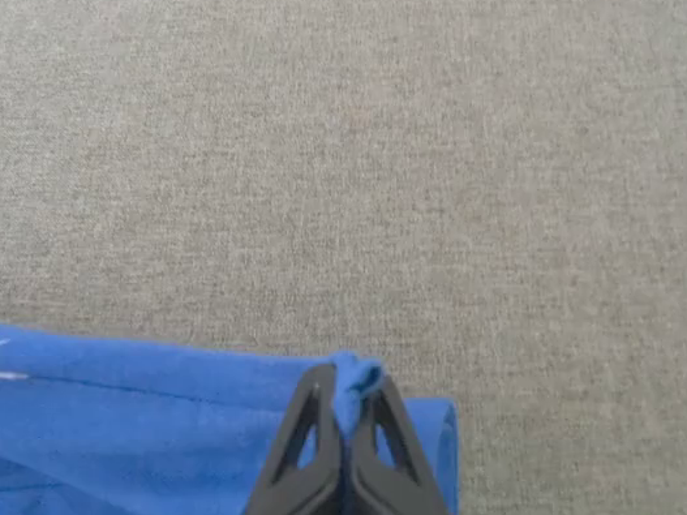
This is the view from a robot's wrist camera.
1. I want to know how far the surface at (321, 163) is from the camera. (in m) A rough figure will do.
0.22 m or so.
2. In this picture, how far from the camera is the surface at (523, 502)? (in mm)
I'd say 164 mm.
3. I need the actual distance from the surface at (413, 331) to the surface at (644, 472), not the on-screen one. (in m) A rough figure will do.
Roughly 0.07 m.
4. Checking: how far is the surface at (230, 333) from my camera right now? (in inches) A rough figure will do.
8 in, roughly.
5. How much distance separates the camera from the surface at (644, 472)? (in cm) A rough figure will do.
Depth: 17 cm.
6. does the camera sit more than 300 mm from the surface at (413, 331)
no
